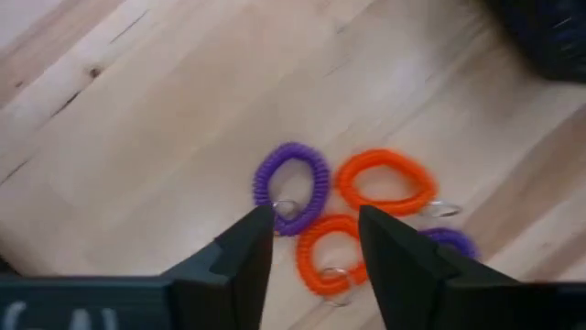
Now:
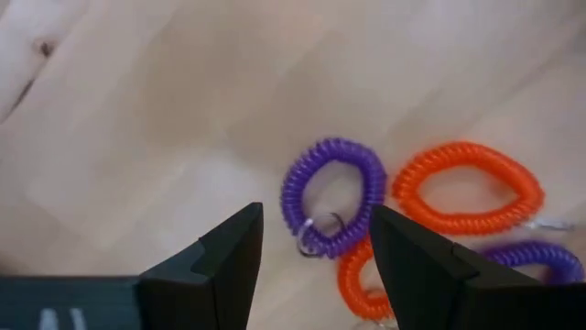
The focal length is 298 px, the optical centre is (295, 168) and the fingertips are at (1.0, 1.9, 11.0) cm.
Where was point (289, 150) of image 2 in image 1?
[260, 151]
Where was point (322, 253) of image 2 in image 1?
[283, 232]
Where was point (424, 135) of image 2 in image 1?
[355, 143]
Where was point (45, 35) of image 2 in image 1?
[97, 63]
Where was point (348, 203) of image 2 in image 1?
[302, 192]
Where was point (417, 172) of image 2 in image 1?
[352, 170]
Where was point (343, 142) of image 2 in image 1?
[299, 146]
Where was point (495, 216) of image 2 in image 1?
[407, 203]
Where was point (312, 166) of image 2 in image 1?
[276, 162]
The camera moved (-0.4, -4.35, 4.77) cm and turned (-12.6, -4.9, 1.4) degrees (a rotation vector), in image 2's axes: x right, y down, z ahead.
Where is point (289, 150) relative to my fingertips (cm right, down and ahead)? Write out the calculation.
Same point in image 1: (260, 151)
Lens distortion: small
Corrected for the turn = (260, 151) rotated by (12.6, 4.9, -1.4) degrees = (284, 84)
Shift in y = 84 - 150 = -66 px
Pixels from centre = 84 - 168 = -84 px
Depth = (focal length · move down - pixels from centre · move ahead) / shift = (298 · (-4.35) - (-84) · 4.77) / (-66) = (-1296.3 - (-400.68)) / (-66) = -895.62 / (-66) = 13.6 cm
Right of the camera = (x - centre x) · depth / focal length = (289 - 295) · 13.6 / 298 = -0.3 cm
Down from the camera = (y - centre y) · depth / focal length = (150 - 168) · 13.6 / 298 = -0.8 cm
From the fingertips = (right, down, depth) - fingertips = (-0.3, -0.8, 13.6) - (1.0, 1.9, 11.0) = (-1.3, -2.7, 2.6) cm
Between the fingers? no
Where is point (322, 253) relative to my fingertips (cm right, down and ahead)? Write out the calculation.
Same point in image 1: (283, 232)
Lens distortion: small
Corrected for the turn = (283, 232) rotated by (12.6, 4.9, -1.4) degrees = (309, 165)
Shift in y = 165 - 253 = -88 px
Pixels from centre = 165 - 168 = -3 px
Depth = (focal length · move down - pixels from centre · move ahead) / shift = (298 · (-4.35) - (-3) · 4.77) / (-88) = (-1296.3 - (-14.31)) / (-88) = -1281.99 / (-88) = 14.6 cm
Right of the camera = (x - centre x) · depth / focal length = (322 - 295) · 14.6 / 298 = 1.3 cm
Down from the camera = (y - centre y) · depth / focal length = (253 - 168) · 14.6 / 298 = 4.2 cm
From the fingertips = (right, down, depth) - fingertips = (1.3, 4.2, 14.6) - (1.0, 1.9, 11.0) = (0.3, 2.3, 3.6) cm
Between the fingers? no
